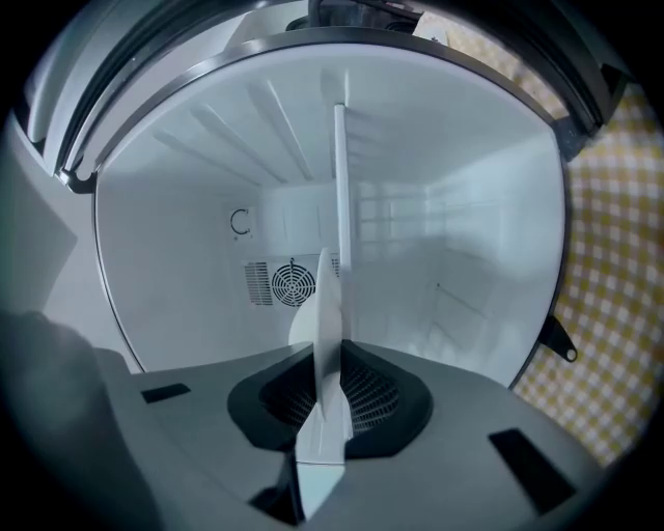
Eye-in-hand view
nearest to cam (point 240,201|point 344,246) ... Point 344,246
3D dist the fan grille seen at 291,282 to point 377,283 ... 15.2 cm
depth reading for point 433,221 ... 22.8 cm
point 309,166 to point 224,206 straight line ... 18.1 cm
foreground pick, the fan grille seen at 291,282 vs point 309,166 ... Point 309,166
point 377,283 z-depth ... 27.1 cm
